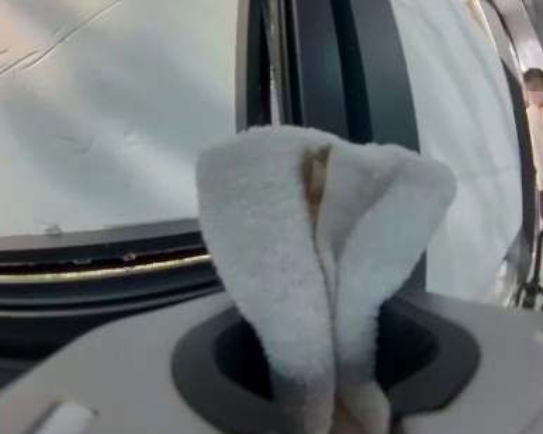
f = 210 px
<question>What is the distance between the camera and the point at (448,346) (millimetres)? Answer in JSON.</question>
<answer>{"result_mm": 47}</answer>
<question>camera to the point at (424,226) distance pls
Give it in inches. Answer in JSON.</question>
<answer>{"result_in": 2.8}</answer>
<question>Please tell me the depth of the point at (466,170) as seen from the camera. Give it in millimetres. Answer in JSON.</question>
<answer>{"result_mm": 336}</answer>
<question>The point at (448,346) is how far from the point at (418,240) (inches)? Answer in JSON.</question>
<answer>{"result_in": 1.6}</answer>
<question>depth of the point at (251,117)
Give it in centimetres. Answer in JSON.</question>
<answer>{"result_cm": 18.6}</answer>
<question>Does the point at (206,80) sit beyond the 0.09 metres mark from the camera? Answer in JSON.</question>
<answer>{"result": true}</answer>
